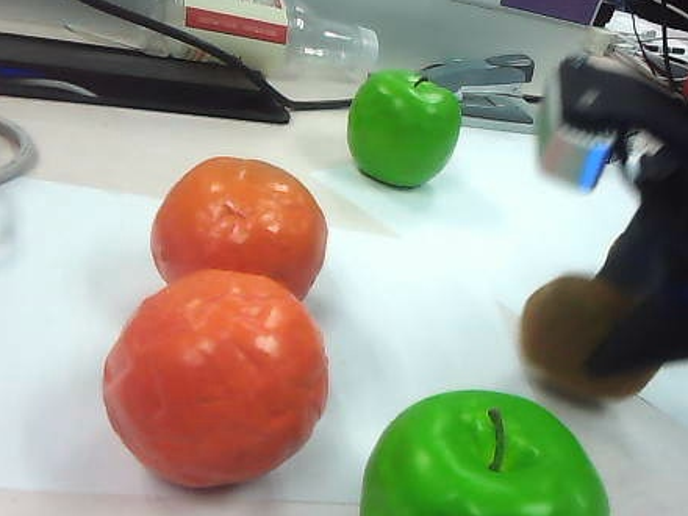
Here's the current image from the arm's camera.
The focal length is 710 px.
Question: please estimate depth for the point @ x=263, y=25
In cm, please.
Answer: 60.2 centimeters

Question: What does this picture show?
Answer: Artificial-looking fruit, including green apples and orange-red round fruit, sits on a white-covered table near a dark gripper, with a stapler and a clear bottle behind.

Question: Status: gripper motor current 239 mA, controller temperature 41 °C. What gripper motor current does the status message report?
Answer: The reported gripper motor current is 239 mA.

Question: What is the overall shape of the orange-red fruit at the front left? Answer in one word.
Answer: Round

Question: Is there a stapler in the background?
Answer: Yes, there is.

